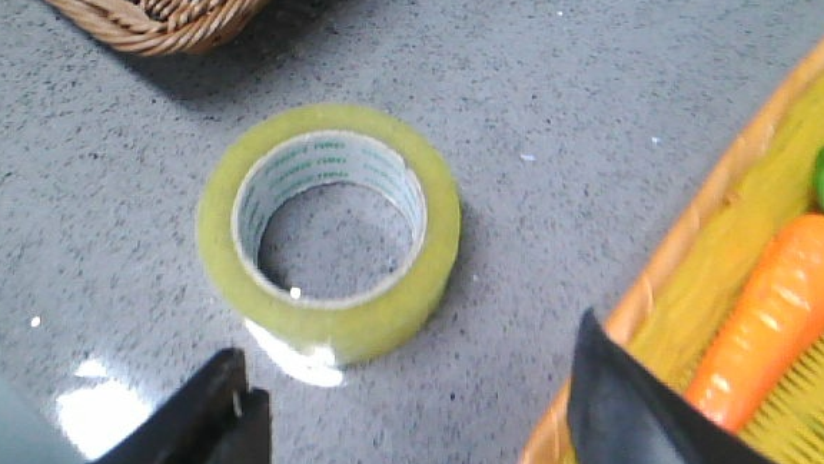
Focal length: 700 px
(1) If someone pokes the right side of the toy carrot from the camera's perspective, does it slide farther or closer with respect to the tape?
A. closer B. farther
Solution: A
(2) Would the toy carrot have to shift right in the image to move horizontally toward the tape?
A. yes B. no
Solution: B
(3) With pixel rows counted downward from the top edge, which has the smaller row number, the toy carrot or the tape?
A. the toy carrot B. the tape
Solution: B
